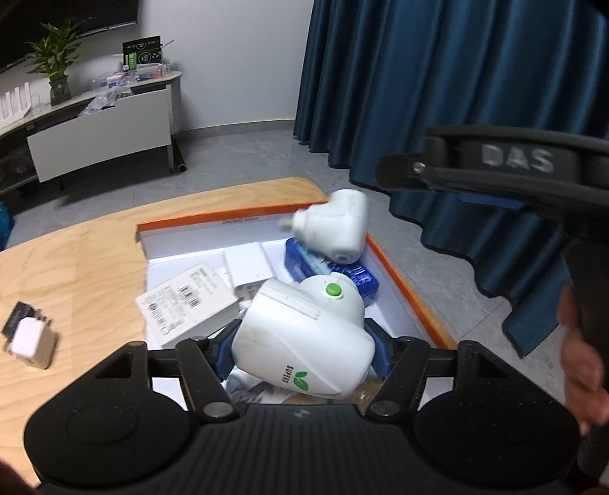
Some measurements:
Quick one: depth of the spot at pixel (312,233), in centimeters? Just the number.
24.5
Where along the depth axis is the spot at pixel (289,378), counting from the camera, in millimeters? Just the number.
113
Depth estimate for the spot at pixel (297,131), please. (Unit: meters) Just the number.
1.509
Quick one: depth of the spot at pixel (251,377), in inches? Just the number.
7.0
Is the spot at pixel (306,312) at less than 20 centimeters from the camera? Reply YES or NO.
YES
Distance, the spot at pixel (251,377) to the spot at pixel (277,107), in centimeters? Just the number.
170.3
